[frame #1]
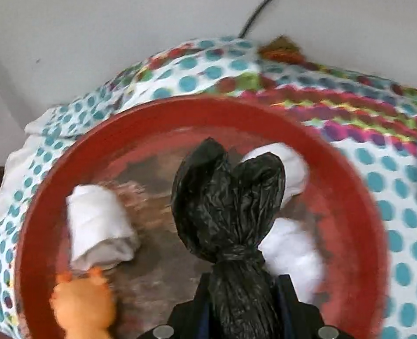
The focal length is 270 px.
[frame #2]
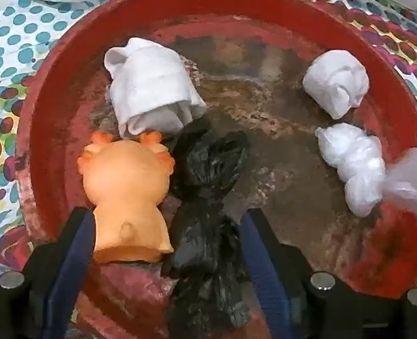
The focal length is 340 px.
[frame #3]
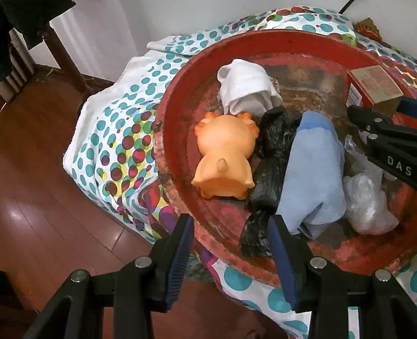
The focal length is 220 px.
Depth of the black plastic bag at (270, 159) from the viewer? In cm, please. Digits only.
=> 18.4
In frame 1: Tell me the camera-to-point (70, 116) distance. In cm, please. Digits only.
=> 51.7
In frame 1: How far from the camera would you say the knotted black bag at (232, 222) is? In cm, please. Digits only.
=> 10.5
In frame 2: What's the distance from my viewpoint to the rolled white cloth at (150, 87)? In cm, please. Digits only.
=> 20.5
